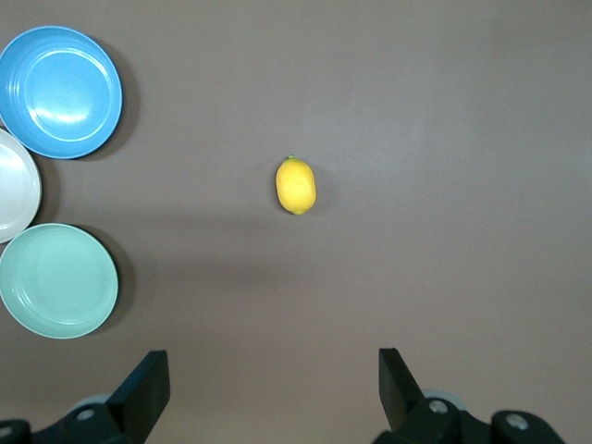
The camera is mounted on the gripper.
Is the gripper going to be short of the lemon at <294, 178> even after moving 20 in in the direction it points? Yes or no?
no
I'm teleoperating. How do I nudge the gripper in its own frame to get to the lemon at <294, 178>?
0.4 in right, then 3.3 in up, then 15.4 in forward
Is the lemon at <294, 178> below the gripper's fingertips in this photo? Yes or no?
no
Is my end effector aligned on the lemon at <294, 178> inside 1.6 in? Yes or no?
no
